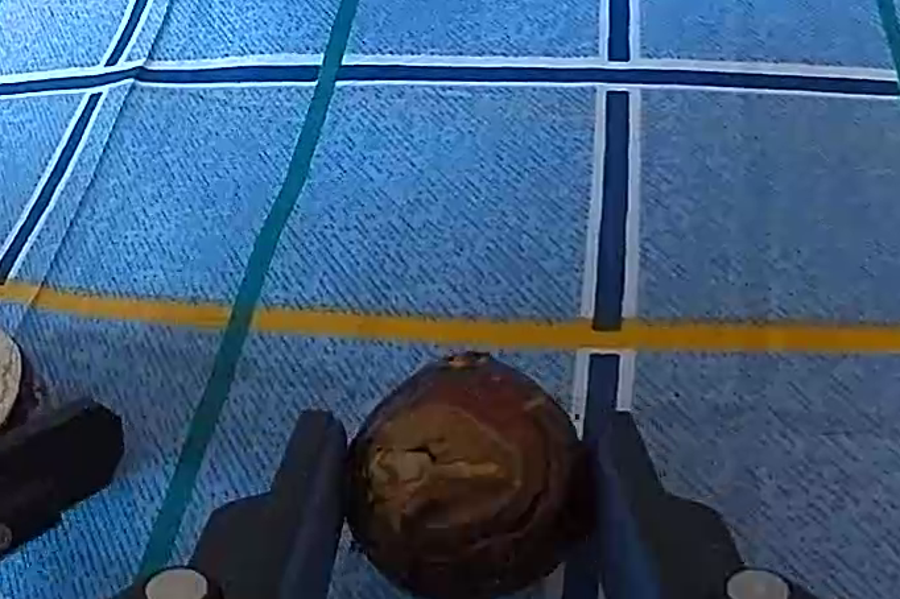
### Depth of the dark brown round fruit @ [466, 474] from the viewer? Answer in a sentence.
The dark brown round fruit @ [466, 474] lies at roughly 4.2 inches from the camera.

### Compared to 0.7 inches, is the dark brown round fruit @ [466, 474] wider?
Yes.

